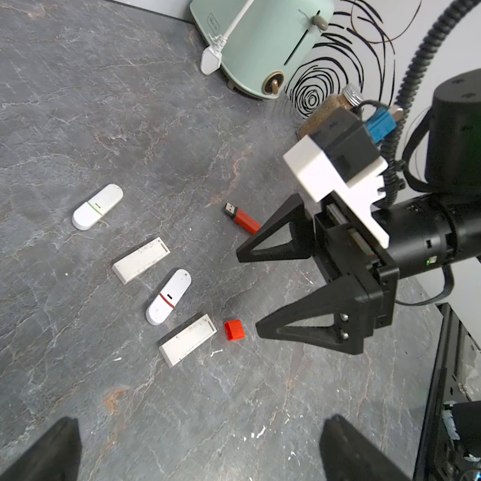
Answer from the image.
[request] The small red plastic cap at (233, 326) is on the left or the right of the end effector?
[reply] right
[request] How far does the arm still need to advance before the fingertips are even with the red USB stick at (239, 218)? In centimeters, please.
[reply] 28.5 centimeters
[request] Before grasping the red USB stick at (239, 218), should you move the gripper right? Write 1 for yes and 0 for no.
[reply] 1
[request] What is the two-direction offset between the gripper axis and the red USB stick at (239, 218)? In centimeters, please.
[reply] 4.9 centimeters right and 3.5 centimeters down
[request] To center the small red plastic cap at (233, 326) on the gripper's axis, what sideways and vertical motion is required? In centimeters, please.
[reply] 3.3 centimeters right and 9.6 centimeters down
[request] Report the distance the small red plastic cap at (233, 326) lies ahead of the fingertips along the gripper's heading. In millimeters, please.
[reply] 168 millimeters
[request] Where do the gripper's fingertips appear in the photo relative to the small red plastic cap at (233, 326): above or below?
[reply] below
